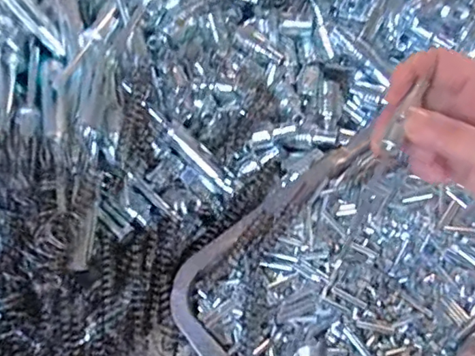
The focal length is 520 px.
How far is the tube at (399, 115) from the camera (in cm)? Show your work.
Opposite edges: (420, 79), (386, 154)
True span ≈ 4.6 cm
Span in the image = √((420 − 386)² + (154 − 79)²) = 82 px
Distance from the camera = focal length × true span ÷ span in the image = 520 × 4.6 ÷ 82 = 29.2 cm
